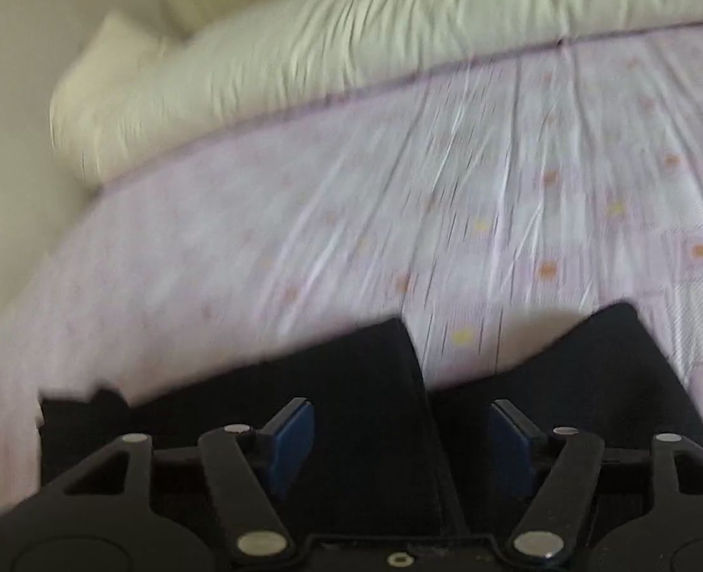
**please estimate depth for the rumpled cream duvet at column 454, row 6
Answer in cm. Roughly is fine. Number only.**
40

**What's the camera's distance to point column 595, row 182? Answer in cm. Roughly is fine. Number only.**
26

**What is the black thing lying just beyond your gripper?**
A piece of black fabric

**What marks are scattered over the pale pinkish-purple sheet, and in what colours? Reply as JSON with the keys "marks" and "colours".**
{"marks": "small spots or squares", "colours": ["orange", "yellow"]}

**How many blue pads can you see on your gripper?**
You can see two blue pads on your gripper.

